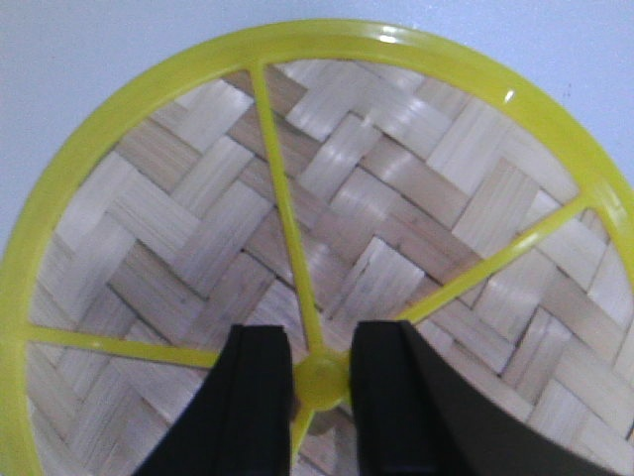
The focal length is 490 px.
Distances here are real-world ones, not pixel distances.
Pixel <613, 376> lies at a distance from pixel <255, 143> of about 12.5 centimetres.
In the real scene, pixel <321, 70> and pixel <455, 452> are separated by 12.5 centimetres, point to point.
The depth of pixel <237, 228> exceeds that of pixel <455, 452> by 7.4 centimetres.
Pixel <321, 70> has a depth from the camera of 16.2 centimetres.
